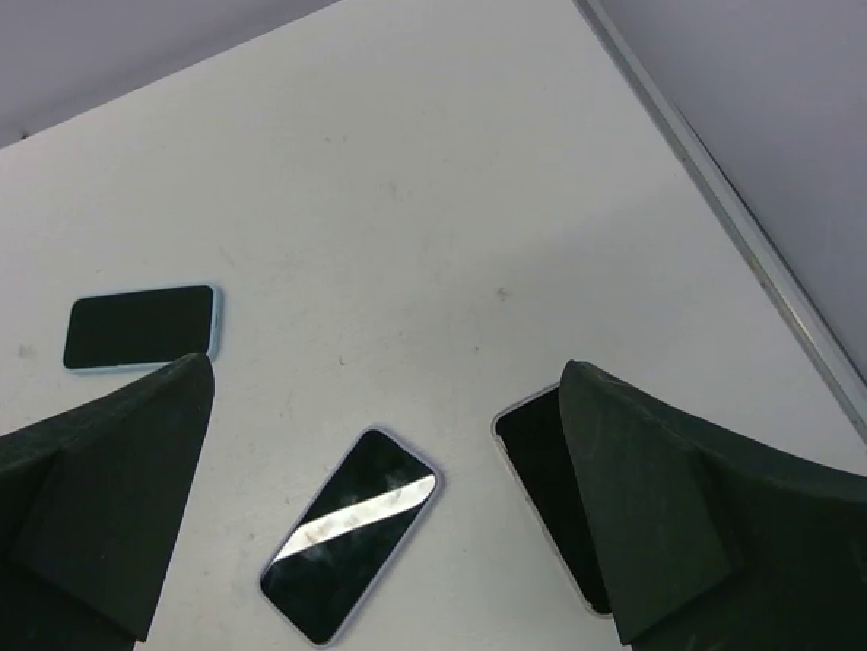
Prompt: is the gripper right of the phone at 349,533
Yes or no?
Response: yes

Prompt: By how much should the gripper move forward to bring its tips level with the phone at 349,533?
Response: 6 cm

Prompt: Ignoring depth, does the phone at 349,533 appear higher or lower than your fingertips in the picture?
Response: lower

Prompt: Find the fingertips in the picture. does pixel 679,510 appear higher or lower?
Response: lower

